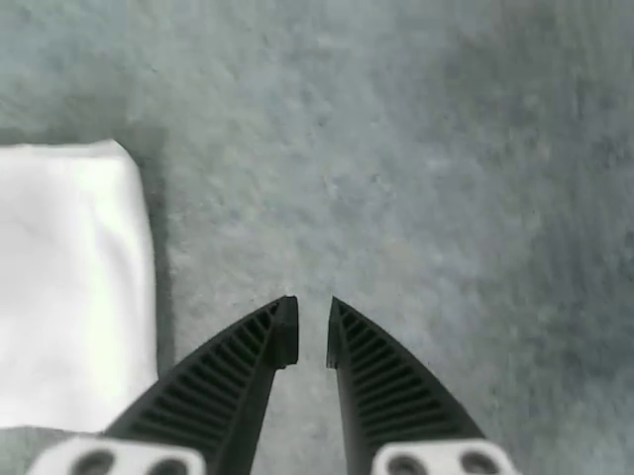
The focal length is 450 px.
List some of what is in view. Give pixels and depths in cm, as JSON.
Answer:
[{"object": "white shirt", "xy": [70, 286], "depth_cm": 25.5}]

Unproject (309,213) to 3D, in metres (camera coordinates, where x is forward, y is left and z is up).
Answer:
(0.240, 0.009, 0.013)

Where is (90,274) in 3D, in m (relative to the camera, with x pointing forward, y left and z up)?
(0.252, 0.133, -0.021)

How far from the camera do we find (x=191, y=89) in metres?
0.232

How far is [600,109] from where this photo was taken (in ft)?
0.726

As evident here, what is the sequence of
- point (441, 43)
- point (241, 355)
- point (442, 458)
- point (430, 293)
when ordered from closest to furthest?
point (442, 458), point (241, 355), point (441, 43), point (430, 293)

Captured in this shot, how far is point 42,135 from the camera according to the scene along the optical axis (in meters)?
0.241

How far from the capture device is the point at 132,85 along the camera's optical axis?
0.764 ft

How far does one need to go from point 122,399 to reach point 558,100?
27.6cm

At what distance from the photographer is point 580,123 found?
0.223 m

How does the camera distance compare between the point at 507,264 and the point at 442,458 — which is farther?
the point at 507,264

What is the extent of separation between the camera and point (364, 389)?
0.311ft

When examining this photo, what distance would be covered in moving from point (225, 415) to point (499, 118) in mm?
197

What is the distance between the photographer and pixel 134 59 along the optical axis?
23.0 cm

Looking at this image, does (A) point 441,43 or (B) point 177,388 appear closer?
(B) point 177,388

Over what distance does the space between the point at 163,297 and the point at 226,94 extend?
0.118 metres

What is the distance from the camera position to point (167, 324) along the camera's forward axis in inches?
10.14

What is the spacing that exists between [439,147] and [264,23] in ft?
0.353
